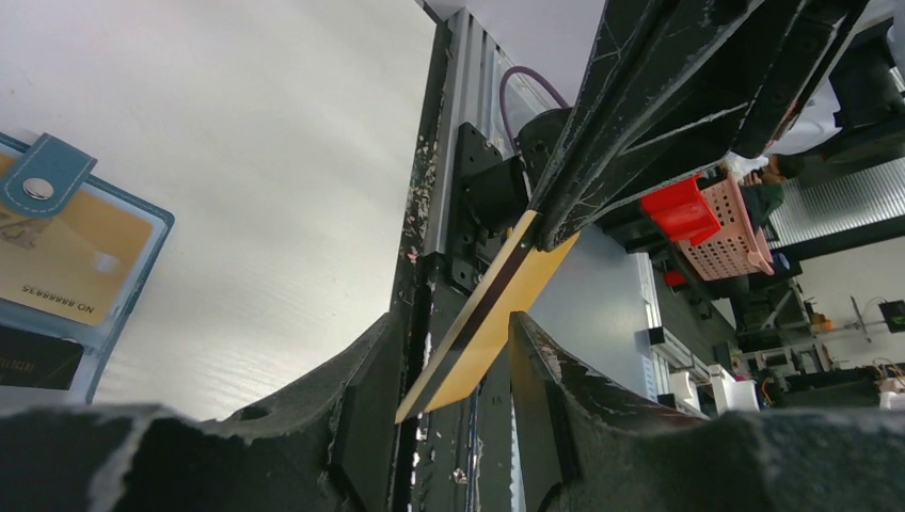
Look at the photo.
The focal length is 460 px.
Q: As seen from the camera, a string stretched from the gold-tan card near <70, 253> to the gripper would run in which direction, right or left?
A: right
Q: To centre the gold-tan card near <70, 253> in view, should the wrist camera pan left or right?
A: left
